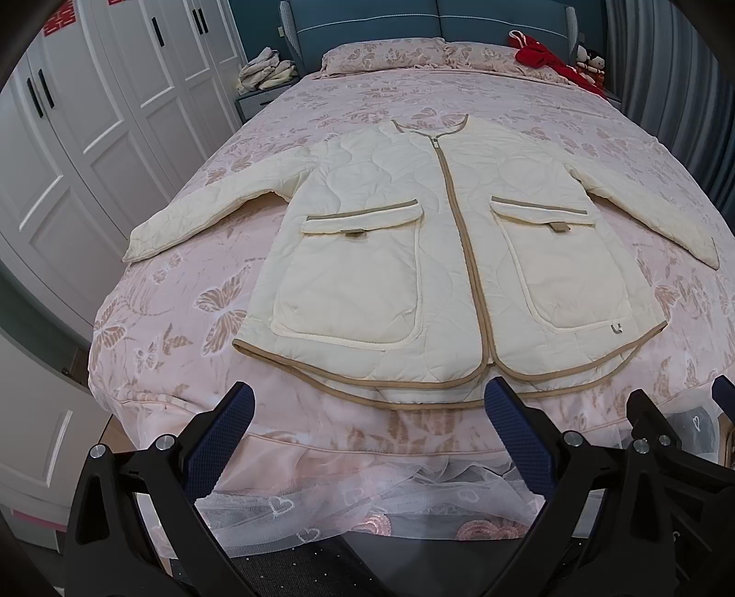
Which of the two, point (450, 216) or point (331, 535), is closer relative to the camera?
point (331, 535)

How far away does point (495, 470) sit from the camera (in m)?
0.206

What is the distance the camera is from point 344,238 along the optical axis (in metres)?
0.341

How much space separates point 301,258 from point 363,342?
0.138 meters

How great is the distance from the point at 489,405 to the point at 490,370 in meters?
0.144

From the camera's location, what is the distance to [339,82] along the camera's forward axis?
103.0 cm

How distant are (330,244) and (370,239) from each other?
0.049 m

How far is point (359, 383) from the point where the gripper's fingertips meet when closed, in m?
0.120

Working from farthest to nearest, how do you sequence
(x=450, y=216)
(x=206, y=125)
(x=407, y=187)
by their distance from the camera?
(x=206, y=125)
(x=407, y=187)
(x=450, y=216)

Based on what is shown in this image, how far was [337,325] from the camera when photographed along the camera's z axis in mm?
270

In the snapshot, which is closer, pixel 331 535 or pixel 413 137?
pixel 331 535

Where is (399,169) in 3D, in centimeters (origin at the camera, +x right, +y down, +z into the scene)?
(5.3, -21.5, 43.6)

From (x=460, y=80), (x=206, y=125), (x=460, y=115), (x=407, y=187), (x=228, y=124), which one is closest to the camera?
(x=407, y=187)

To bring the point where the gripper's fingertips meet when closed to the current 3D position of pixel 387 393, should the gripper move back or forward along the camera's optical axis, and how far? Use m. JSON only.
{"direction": "forward", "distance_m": 0.110}

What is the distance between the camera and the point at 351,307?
277 mm

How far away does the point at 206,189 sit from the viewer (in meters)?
0.502

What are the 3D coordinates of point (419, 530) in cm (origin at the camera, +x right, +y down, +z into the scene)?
(4.7, 21.0, 18.8)

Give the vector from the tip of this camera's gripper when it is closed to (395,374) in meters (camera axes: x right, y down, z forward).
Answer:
(0.024, 0.032, 0.108)

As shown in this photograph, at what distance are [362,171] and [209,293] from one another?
310 mm

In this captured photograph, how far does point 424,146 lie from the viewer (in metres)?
0.478

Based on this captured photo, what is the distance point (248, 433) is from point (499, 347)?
0.840ft

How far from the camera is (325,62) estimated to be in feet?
3.851

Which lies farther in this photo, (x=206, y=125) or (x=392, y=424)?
(x=206, y=125)

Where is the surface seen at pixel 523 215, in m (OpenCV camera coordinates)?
(0.206, -0.109, 0.322)

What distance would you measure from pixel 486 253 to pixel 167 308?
0.447m

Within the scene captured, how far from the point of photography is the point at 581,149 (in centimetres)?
48.1

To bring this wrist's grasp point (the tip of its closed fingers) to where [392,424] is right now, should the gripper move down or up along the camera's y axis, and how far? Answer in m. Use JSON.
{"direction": "down", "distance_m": 0.081}
